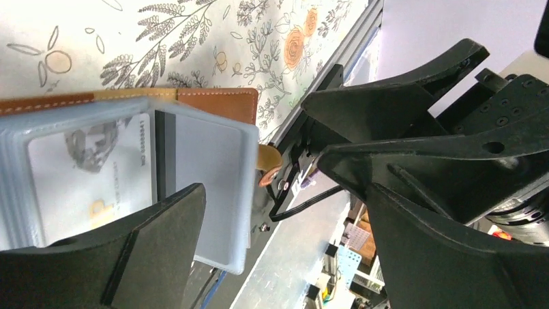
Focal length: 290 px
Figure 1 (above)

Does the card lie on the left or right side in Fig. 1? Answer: Left
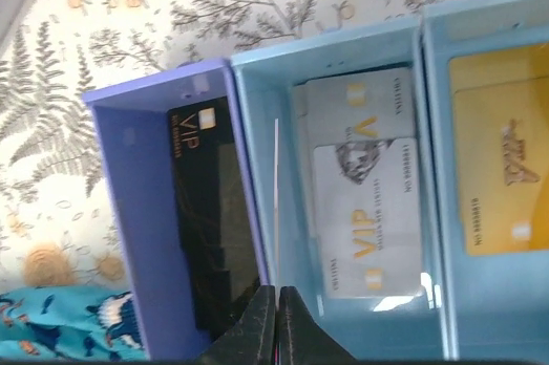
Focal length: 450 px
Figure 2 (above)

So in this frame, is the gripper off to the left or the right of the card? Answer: Left
